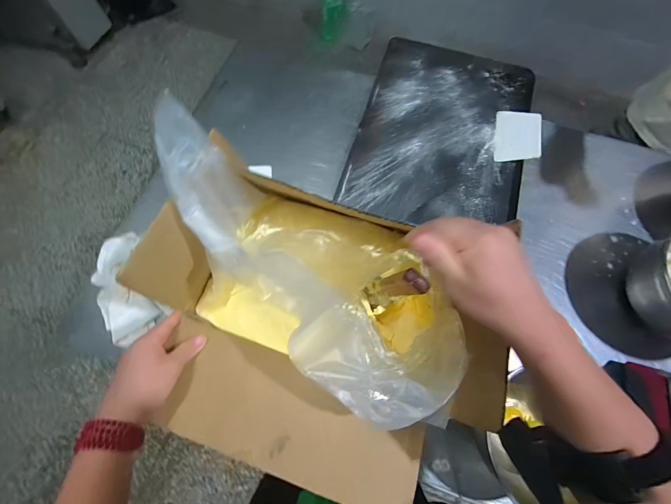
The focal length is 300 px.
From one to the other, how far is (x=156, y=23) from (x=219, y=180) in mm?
2114

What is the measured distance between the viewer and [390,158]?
2.311ft

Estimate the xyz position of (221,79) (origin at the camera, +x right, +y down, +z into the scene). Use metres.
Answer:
(-0.302, -0.458, 0.784)

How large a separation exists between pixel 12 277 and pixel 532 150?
2.091m

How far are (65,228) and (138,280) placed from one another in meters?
1.515

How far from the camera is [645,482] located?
0.710 ft

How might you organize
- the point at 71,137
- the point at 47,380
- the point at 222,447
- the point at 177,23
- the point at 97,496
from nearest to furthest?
the point at 97,496 → the point at 222,447 → the point at 47,380 → the point at 71,137 → the point at 177,23

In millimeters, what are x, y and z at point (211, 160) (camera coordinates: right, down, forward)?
(-169, -124, 402)

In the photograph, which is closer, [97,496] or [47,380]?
[97,496]

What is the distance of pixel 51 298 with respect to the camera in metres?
1.349

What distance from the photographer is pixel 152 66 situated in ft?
5.778

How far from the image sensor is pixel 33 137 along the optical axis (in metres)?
1.611

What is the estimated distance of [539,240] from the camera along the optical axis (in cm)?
65.2

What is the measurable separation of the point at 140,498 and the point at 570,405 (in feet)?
4.738

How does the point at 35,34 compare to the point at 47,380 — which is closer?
the point at 47,380

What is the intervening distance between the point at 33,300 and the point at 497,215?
1.881 metres

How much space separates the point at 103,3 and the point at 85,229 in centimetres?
139.3

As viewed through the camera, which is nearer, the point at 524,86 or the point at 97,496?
the point at 97,496

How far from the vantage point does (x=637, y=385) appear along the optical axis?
20.22 inches

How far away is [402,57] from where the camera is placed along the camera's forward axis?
0.781 metres

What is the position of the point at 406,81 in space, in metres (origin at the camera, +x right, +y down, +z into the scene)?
(0.186, -0.444, 0.767)

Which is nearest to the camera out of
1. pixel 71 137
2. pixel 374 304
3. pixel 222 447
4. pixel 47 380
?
pixel 222 447

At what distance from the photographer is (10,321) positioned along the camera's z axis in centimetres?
129.9
